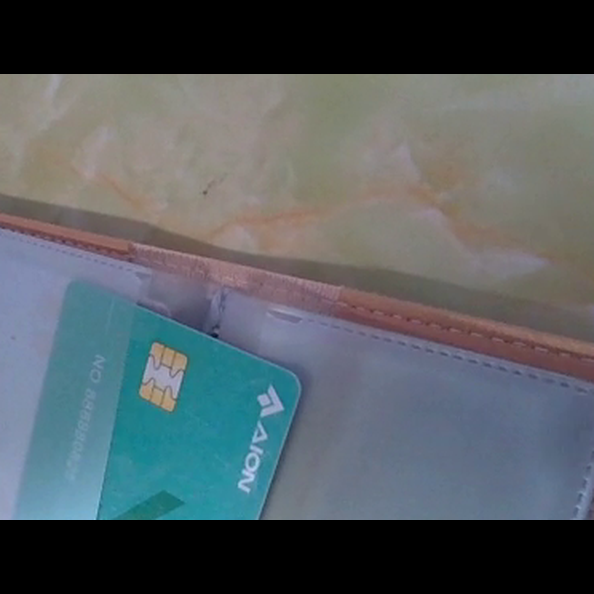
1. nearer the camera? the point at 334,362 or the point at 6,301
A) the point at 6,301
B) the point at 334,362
B
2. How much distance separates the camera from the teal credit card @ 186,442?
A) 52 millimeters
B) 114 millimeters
B
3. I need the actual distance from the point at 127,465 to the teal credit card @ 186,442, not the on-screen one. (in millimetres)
15 millimeters
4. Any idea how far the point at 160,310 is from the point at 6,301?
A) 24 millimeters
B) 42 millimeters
B
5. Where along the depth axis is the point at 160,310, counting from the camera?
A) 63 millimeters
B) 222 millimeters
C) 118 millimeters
C
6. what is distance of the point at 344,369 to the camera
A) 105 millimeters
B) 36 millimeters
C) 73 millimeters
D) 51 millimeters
A
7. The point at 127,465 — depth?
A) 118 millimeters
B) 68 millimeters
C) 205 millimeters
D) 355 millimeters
A
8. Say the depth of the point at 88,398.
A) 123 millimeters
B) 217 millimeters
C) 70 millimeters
A
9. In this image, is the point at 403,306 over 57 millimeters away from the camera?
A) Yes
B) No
A
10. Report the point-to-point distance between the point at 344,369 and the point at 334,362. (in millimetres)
2 millimeters
